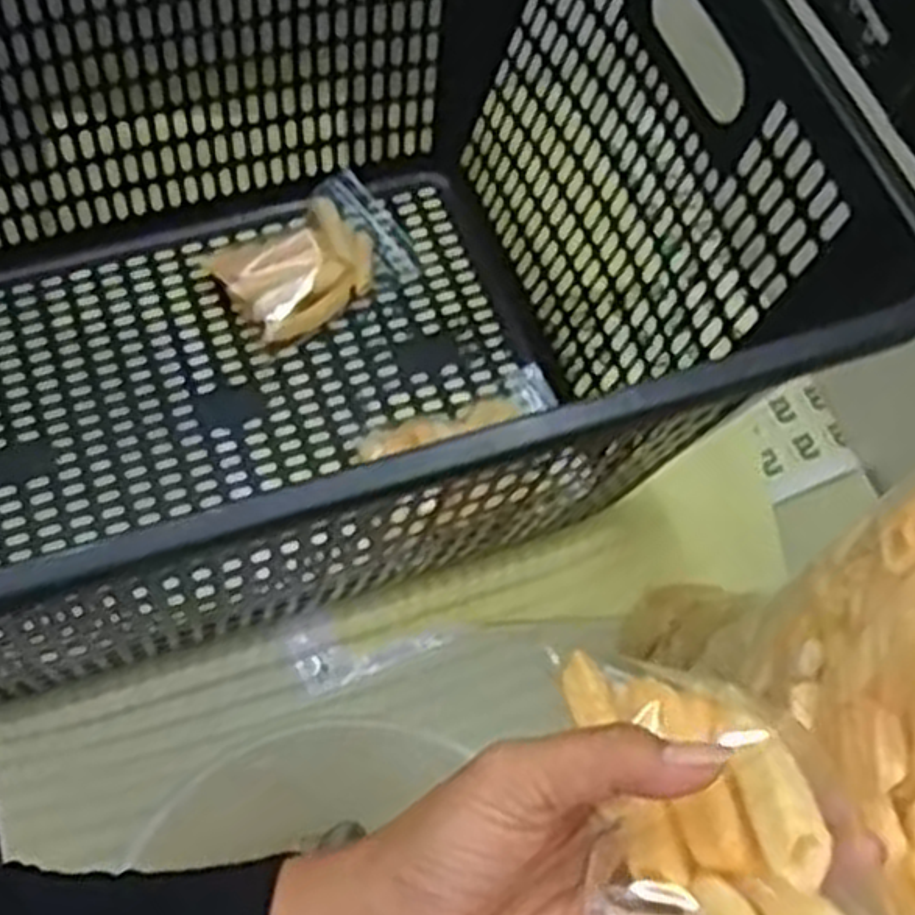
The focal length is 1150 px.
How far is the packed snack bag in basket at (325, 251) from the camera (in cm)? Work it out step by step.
Endpoints: (236, 320), (395, 219)
Actual span ≈ 13.5 cm
Span in pixels = sqrt((395 - 236)^2 + (320 - 219)^2) = 188 px
Depth = focal length * actual span / span in pixels = 1150 * 13.5 / 188 = 82.6 cm
